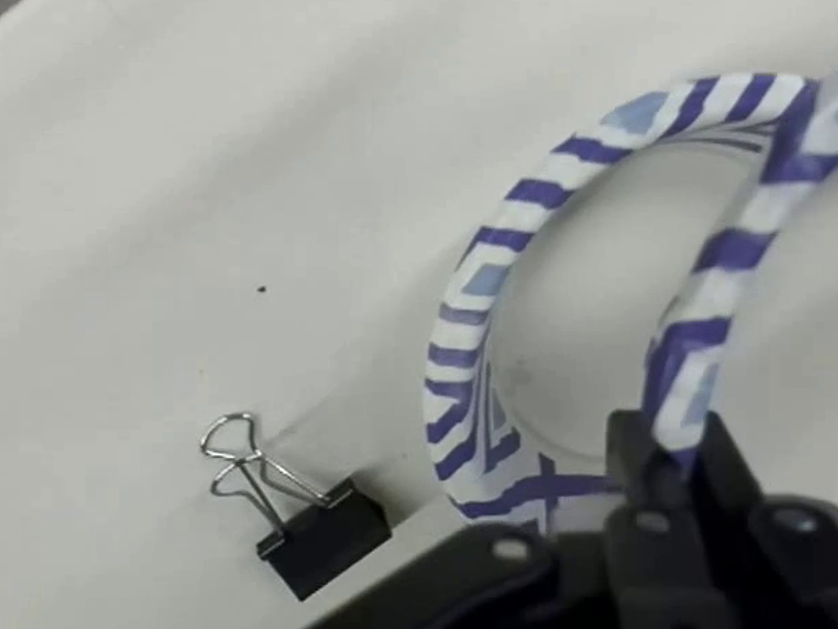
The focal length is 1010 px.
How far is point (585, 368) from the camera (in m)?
0.29
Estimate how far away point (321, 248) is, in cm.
25.6
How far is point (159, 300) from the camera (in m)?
0.25
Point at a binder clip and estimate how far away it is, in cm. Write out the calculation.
Location: (313, 545)
Edges: (216, 419), (351, 565)
Apparent size = sqrt((351 - 216)^2 + (565 - 419)^2) = 199 px
Real size: about 5.6 cm
Distance from the camera = focal length * real size / apparent size = 1010 * 5.6 / 199 = 28.4 cm
